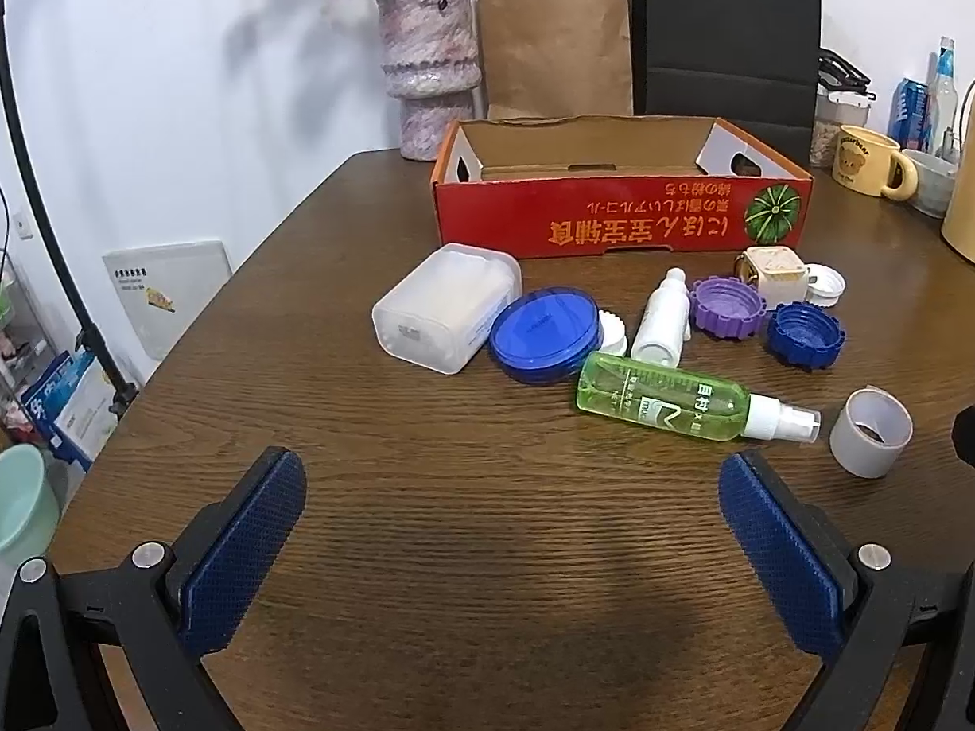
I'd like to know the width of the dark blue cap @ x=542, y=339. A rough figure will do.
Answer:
65mm.
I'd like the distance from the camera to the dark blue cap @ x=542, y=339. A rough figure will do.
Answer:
273mm.
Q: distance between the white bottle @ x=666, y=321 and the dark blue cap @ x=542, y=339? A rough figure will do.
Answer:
73mm.
